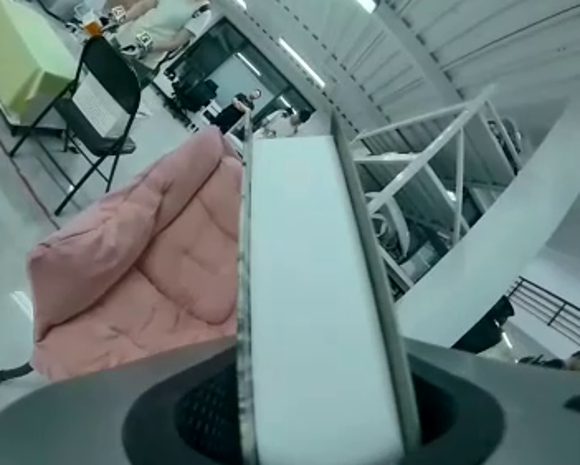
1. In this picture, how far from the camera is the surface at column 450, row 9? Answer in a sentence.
Relative to the camera, the surface at column 450, row 9 sits at a depth of 4.7 ft.
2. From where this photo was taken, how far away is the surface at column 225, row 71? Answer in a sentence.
From where the picture was taken, the surface at column 225, row 71 is about 15.1 ft away.
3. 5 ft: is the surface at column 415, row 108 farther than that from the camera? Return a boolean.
True
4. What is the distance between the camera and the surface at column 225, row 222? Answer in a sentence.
The distance between the lens and the surface at column 225, row 222 is 2.9 ft.
